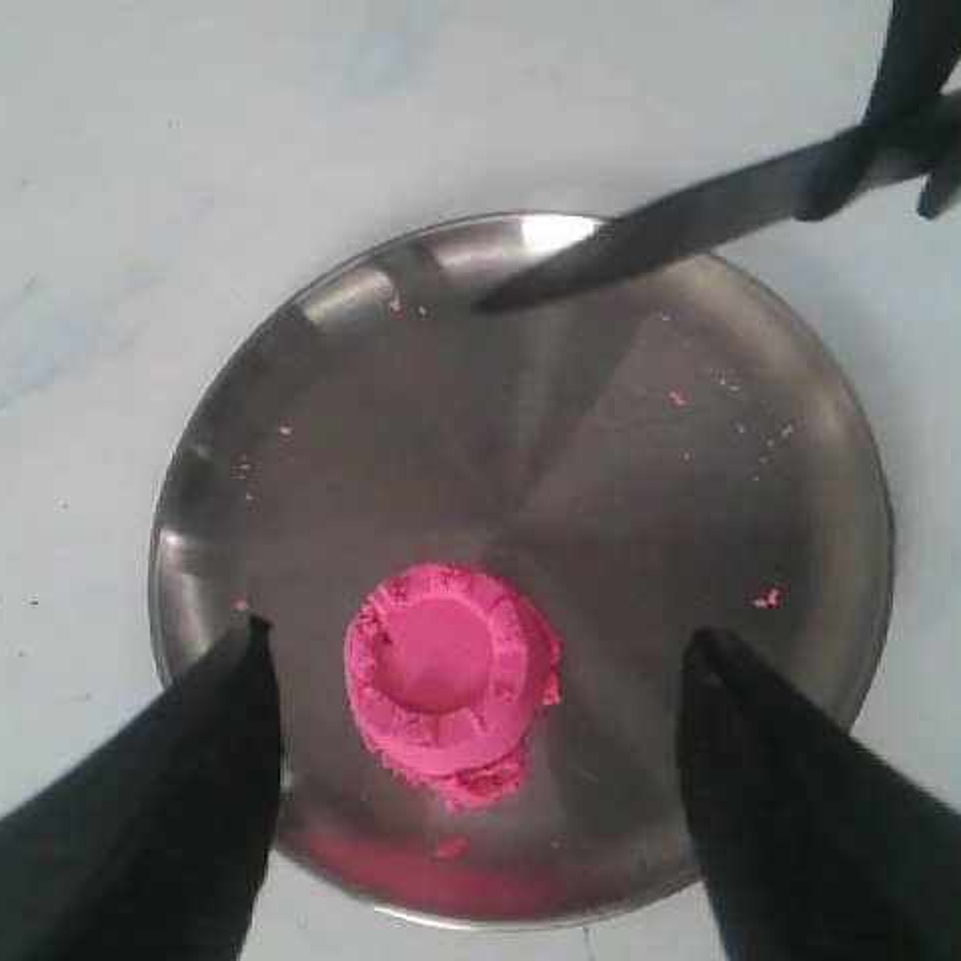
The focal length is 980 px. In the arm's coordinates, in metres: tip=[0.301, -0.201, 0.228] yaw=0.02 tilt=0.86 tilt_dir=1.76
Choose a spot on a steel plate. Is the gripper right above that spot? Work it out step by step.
Steel plate: at (631, 501)
Spot straight below the gripper: (610, 857)
Gap right in the image: about 0.016 m
Gap up in the image: about 0.119 m
Image right, in the arm's axes = (cos(yaw), sin(yaw)) = (cos(0.02), sin(0.02)) = (1.000, 0.020)
Image up, in the arm's axes = (-sin(yaw), cos(yaw)) = (-0.020, 1.000)
Move = gap right * image right + gap up * image up = 0.016 * (1.000, 0.020) + 0.119 * (-0.020, 1.000) = (0.014, 0.119) m
Goal = tip + move = (0.301, -0.201) + (0.014, 0.119) = (0.315, -0.082) m
Distance to move = sqrt(0.014^2 + 0.119^2) = 0.120 m
Lined up (within 0.02 m)? 0.120 >= 0.02, so no
